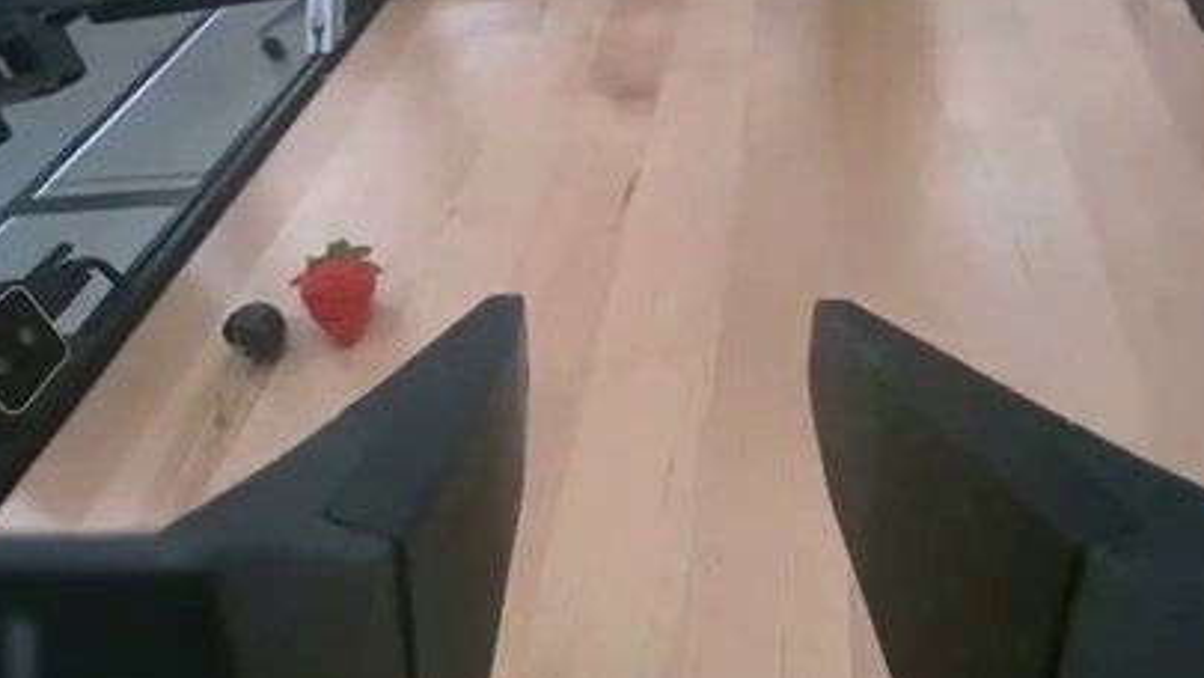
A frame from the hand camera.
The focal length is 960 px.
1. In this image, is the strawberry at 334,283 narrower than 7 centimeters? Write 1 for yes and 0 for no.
1
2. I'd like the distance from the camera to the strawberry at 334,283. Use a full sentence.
The depth of the strawberry at 334,283 is 41.1 centimeters.
